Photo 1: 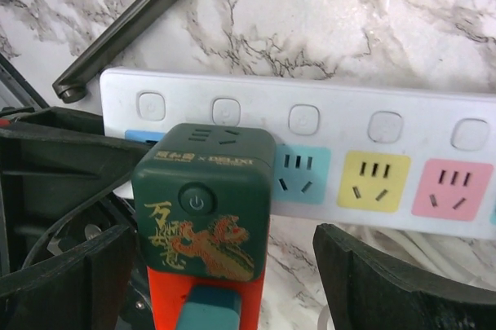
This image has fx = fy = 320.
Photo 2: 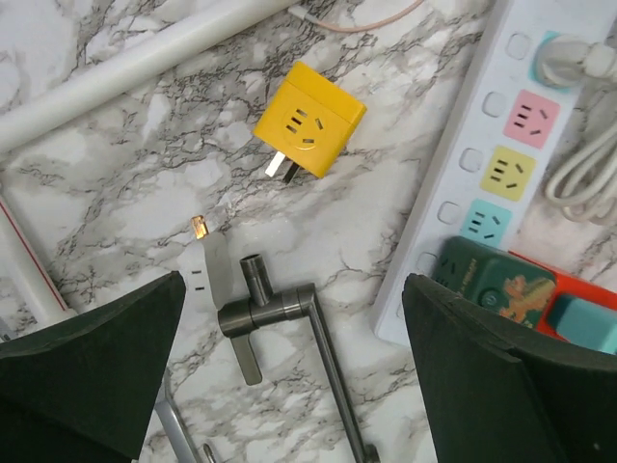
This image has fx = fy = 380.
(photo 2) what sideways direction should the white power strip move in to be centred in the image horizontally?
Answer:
left
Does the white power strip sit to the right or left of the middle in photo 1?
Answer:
right
